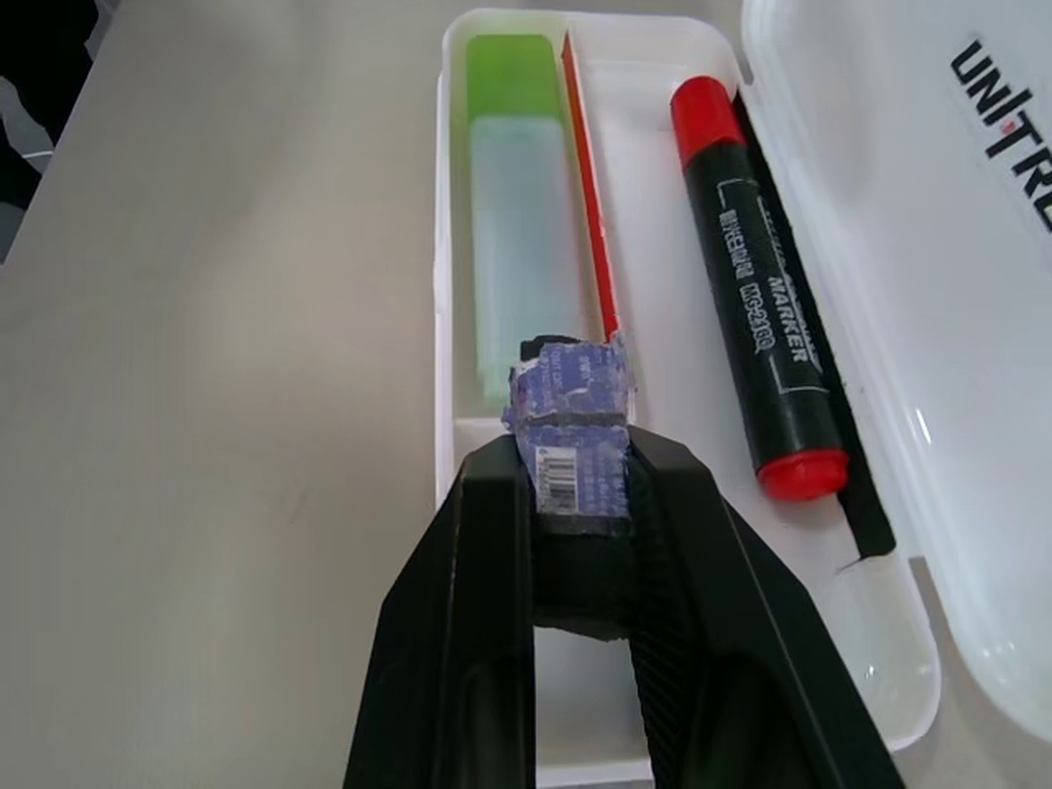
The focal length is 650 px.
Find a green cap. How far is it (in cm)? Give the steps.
Position in the image: (513, 78)
Endpoints: (467, 79), (555, 74)
Apparent size = sqrt((555 - 467)^2 + (79 - 74)^2) = 88 px
Physical size: about 2.5 cm
Depth = focal length * physical size / apparent size = 650 * 2.5 / 88 = 18.5 cm
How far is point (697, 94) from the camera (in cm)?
18.2
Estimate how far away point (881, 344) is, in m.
0.140
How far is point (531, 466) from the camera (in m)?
0.083
